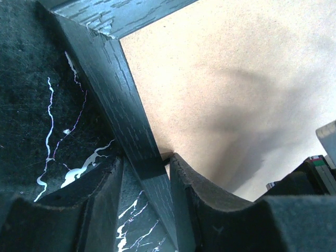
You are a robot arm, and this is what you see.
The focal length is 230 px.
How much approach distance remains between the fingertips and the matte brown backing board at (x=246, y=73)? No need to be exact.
41 mm

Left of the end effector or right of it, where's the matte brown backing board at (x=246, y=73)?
right

